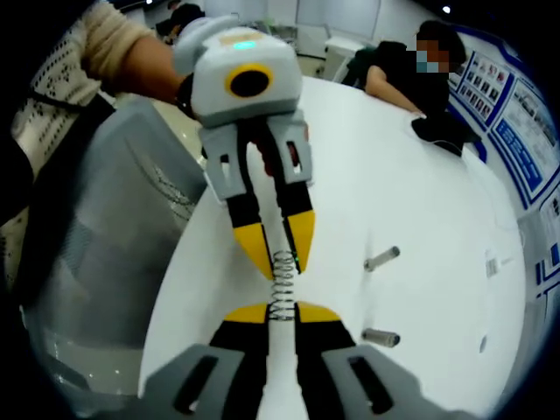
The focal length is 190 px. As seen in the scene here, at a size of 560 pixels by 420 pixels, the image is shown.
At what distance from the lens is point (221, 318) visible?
0.17m

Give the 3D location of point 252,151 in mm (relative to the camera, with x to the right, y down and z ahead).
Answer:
(-49, -103, 280)

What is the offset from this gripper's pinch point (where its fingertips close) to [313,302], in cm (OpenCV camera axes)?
(2.9, 3.1, 5.6)

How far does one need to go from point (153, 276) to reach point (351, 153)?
1.269 ft

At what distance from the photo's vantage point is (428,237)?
22.6cm

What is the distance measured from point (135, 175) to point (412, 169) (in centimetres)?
47.5

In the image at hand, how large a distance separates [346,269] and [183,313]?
0.20 meters

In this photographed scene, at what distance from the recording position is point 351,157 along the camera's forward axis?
0.29 meters

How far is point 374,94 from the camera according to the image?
1.448 ft

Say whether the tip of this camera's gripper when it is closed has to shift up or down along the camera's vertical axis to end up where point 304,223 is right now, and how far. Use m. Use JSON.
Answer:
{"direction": "up", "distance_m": 0.056}

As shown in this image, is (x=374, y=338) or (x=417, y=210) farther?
(x=417, y=210)

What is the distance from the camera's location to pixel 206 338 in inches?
6.07

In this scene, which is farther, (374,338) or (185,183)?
(185,183)

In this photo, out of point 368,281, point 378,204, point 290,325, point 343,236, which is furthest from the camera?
point 378,204

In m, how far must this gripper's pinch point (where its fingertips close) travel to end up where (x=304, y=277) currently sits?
0.07

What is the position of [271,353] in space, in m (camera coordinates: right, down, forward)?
(-0.012, 0.144, 0.152)

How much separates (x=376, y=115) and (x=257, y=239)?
462 mm

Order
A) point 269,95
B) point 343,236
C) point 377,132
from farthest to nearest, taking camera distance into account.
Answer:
point 377,132 → point 343,236 → point 269,95

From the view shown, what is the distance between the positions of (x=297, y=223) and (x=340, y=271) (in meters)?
0.11

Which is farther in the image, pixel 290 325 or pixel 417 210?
pixel 417 210

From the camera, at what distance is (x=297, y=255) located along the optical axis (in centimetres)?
13.1

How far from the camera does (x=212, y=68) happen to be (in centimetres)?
6.8

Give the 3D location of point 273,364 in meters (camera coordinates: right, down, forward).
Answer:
(-0.010, 0.156, 0.146)

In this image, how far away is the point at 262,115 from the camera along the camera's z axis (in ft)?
0.41

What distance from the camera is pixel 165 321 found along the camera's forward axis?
15.5 centimetres

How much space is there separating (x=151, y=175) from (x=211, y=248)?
163 millimetres

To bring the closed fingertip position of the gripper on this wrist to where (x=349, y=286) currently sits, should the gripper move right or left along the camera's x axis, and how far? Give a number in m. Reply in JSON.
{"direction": "right", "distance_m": 0.072}
